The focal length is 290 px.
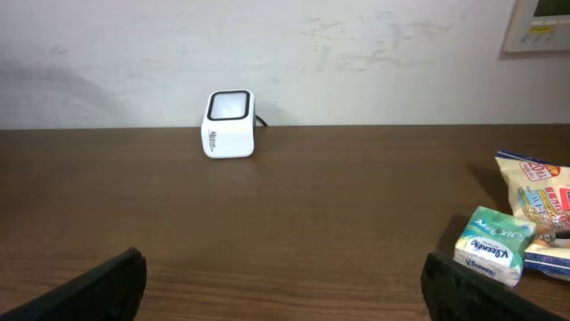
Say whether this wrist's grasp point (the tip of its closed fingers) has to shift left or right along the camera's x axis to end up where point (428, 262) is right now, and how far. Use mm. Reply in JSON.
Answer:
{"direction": "right", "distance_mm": 47}

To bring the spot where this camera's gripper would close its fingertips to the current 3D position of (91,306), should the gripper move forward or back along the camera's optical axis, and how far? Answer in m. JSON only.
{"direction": "back", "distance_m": 0.025}

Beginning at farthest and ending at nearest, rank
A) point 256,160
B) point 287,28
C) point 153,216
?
point 287,28 → point 256,160 → point 153,216

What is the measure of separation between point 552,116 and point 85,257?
83.6 cm

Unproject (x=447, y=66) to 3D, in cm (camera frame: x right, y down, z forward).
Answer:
(31.8, -18.0, 55.3)

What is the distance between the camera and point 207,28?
1.848 feet

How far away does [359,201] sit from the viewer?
39.2 centimetres

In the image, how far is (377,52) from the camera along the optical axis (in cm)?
55.4

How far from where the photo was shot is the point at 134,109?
2.157 ft

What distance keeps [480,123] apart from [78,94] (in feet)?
2.896

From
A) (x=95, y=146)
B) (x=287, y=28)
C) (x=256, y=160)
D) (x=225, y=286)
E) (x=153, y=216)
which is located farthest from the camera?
(x=95, y=146)

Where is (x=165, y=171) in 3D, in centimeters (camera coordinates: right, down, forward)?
(-19.7, 2.0, 48.5)

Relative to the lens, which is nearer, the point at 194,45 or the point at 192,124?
the point at 194,45

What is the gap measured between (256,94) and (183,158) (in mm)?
207

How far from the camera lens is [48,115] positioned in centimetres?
68.5

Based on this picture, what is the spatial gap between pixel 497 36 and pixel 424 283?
1.999 ft

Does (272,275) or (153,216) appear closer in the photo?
(272,275)

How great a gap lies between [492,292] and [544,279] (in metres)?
0.302

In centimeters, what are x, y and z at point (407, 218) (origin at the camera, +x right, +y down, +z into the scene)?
(15.4, 7.3, 35.6)

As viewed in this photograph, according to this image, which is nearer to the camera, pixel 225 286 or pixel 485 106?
pixel 225 286

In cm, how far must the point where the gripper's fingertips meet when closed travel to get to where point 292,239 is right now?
24.9

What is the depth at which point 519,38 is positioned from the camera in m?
0.515

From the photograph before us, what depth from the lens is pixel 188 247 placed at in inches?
13.15

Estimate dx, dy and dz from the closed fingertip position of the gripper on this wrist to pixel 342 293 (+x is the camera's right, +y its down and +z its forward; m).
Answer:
(0.057, 0.092, 0.178)

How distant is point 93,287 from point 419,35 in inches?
24.02

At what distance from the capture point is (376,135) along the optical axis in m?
0.569

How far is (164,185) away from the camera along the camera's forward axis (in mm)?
447
